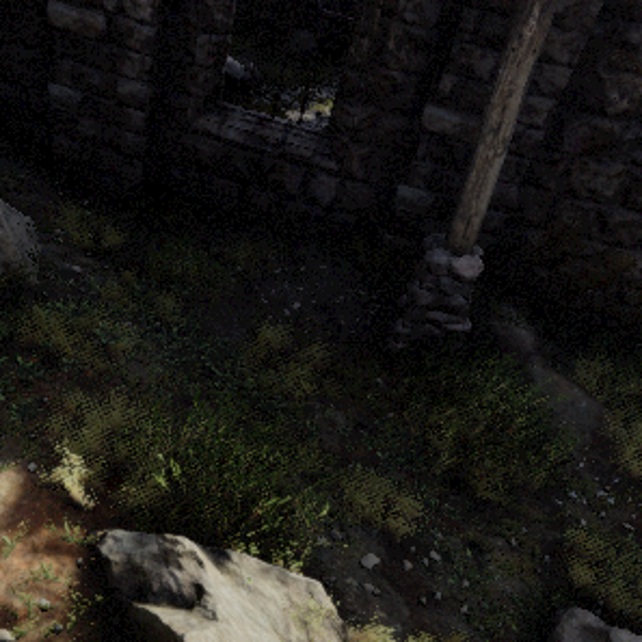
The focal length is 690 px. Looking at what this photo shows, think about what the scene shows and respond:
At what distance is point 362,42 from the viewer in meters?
8.61

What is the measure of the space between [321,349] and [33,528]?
435 cm

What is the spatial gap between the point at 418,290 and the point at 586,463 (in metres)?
2.42

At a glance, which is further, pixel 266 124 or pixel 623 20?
pixel 266 124

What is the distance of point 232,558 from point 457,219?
4484 mm

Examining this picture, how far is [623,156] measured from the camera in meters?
8.94

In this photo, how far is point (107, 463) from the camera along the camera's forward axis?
4916 millimetres

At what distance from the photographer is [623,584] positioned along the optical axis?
6.15 m

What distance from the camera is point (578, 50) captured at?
813 centimetres

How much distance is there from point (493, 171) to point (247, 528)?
14.2 ft

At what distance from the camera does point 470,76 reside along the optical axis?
27.4 ft

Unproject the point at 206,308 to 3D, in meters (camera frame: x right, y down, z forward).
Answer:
(-1.37, -0.12, 7.96)

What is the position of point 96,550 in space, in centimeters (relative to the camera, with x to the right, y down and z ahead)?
(-147, 150, 423)

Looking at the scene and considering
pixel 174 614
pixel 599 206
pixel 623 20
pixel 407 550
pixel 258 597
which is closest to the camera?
pixel 174 614

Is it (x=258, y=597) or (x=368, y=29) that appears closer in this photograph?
(x=258, y=597)

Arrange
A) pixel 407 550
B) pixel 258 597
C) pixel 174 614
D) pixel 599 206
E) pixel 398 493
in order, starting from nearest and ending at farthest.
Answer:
pixel 174 614 < pixel 258 597 < pixel 407 550 < pixel 398 493 < pixel 599 206

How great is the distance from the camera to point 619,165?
901cm

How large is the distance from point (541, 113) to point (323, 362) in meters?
3.75

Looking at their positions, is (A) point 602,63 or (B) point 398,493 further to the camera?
(A) point 602,63

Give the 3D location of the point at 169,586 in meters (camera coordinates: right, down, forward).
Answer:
(-0.88, 1.54, 3.79)

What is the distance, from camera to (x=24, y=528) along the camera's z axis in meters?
4.18

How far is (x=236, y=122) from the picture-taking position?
30.5ft

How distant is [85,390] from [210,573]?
2.29 metres
